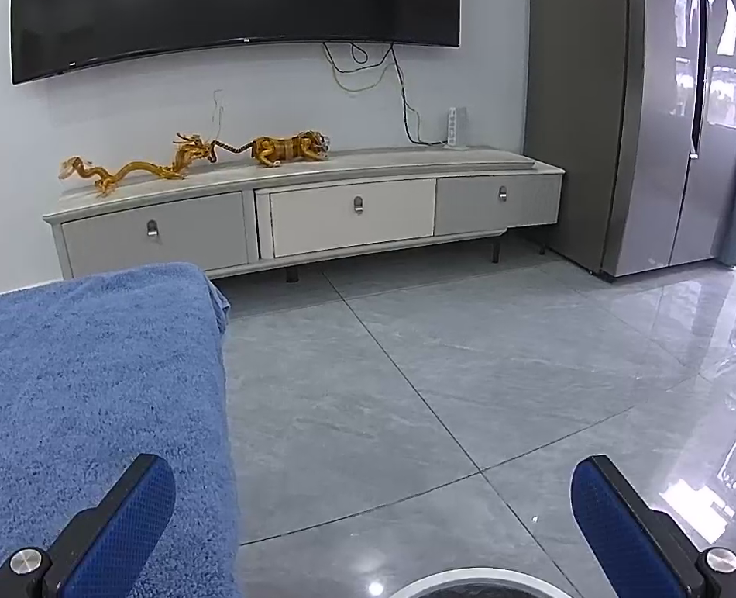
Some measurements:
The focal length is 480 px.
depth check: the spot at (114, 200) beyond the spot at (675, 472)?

yes

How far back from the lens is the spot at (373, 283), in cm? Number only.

162.2

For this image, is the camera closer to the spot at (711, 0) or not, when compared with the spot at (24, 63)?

no

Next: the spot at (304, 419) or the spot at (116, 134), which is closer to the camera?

spot at (304, 419)

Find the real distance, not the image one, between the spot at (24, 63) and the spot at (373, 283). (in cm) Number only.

141.0

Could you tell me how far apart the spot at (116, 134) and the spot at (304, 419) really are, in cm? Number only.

112.3

